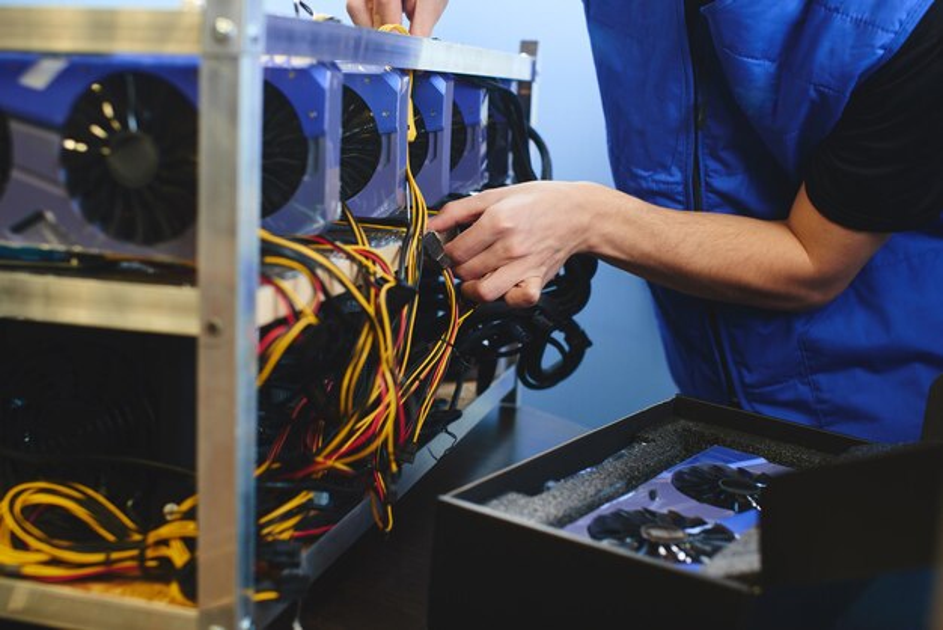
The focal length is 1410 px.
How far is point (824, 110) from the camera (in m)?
1.372
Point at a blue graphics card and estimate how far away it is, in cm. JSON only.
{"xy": [686, 508], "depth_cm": 117.4}
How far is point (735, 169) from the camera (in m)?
1.524
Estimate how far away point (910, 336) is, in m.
1.510
